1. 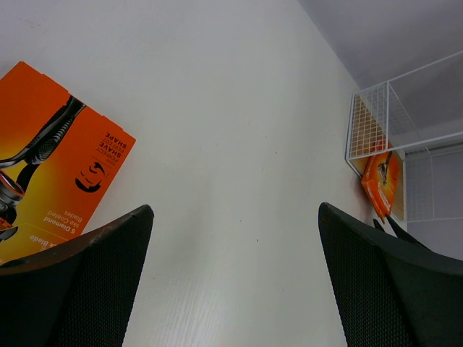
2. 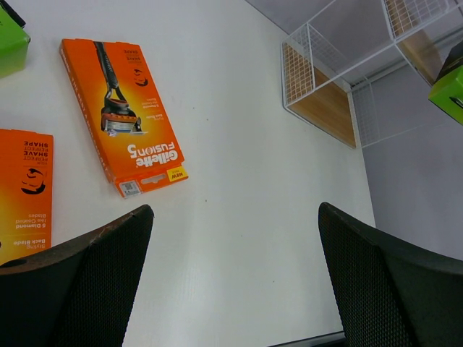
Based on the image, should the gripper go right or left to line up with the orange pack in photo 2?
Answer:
left
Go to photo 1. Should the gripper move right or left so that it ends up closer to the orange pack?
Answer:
left
